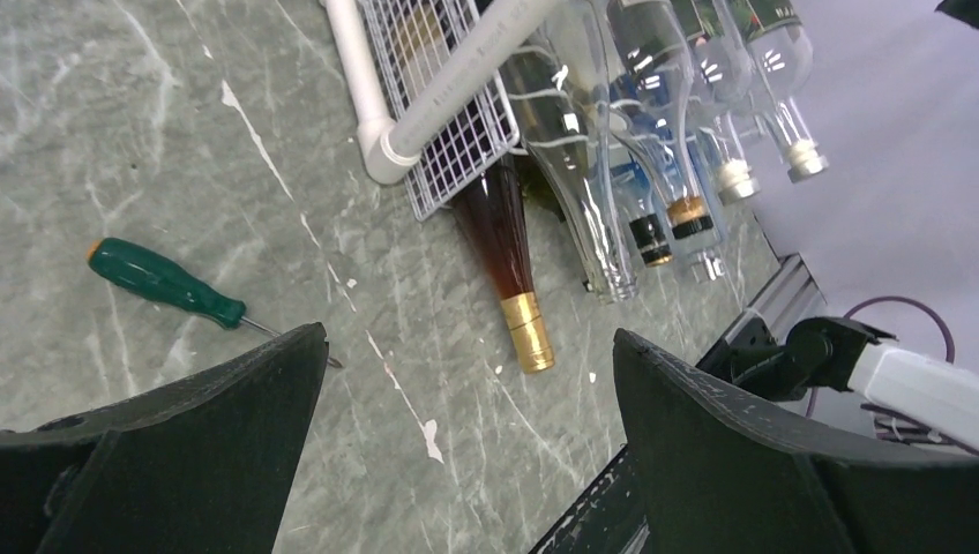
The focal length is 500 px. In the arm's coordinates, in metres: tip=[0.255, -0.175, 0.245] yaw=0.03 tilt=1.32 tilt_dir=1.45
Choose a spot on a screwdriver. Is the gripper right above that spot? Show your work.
Screwdriver: pixel (134, 268)
Where the gripper would land: (301, 415)
Error right in the image ≈ -0.110 m
Error up in the image ≈ 0.070 m
Image right, in the arm's axes = (cos(yaw), sin(yaw)) = (cos(0.03), sin(0.03)) = (1.000, 0.030)
Image up, in the arm's axes = (-sin(yaw), cos(yaw)) = (-0.030, 1.000)
Move = error right · image right + error up · image up = -0.110 · (1.000, 0.030) + 0.070 · (-0.030, 1.000) = (-0.112, 0.067) m
New position = tip + move = (0.255, -0.175) + (-0.112, 0.067) = (0.143, -0.108) m
Length of the move = √((-0.112)² + 0.067²) = 0.131 m
Lined up (within 0.02 m)? 0.131 ≥ 0.02, so no
